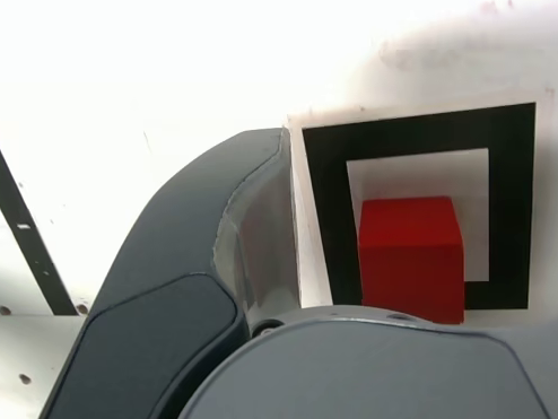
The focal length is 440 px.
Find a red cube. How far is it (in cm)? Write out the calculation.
Position in the image: (409, 237)
Edge pixels: (360, 260), (462, 260)
Size in the image = 462 − 360 = 102 px
Actual size ≈ 3.8 cm
Distance = focal length × actual size ÷ size in the image = 440 × 3.8 ÷ 102 = 16.4 cm
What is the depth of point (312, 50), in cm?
18.7
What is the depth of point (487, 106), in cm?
18.2
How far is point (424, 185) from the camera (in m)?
0.202
